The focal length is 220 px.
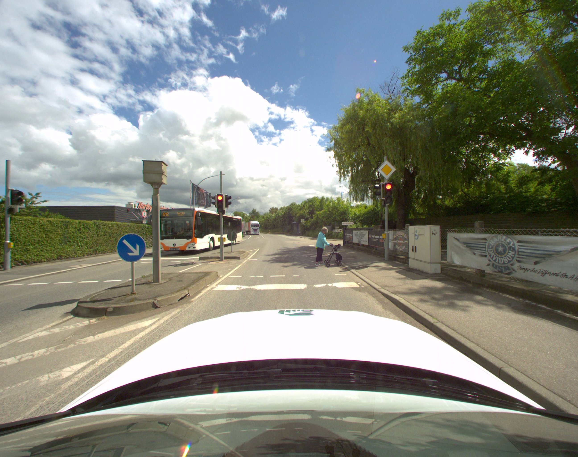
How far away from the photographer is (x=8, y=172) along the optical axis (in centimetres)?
839

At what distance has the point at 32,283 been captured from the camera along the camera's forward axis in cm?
666

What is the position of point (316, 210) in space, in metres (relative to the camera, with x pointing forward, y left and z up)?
(41.60, -4.53, 3.07)

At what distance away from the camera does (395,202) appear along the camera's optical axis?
19434 mm

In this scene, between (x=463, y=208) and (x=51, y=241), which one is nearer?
(x=51, y=241)

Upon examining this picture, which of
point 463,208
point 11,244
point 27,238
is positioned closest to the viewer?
point 11,244

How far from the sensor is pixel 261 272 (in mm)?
7575

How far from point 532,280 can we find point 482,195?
19.9 meters

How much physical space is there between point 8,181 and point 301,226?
39.6 m

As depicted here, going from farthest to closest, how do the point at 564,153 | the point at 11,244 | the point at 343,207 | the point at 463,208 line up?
1. the point at 343,207
2. the point at 463,208
3. the point at 564,153
4. the point at 11,244

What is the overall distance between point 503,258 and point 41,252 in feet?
54.3

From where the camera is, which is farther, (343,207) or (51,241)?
(343,207)

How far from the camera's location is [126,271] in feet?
27.6

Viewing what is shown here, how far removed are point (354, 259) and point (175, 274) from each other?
22.9ft

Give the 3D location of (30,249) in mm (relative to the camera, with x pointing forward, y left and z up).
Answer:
(9347, 11351, -948)

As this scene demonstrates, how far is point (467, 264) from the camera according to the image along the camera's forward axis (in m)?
5.28

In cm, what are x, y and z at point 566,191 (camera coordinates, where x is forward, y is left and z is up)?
(1057, -1336, 173)

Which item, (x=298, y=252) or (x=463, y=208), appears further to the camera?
(x=463, y=208)

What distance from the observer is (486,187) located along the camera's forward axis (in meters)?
17.4

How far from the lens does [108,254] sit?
44.6 ft

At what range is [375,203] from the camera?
2123cm

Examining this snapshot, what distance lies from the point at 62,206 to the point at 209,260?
87.2 ft

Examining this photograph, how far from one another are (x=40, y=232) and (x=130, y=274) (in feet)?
20.0
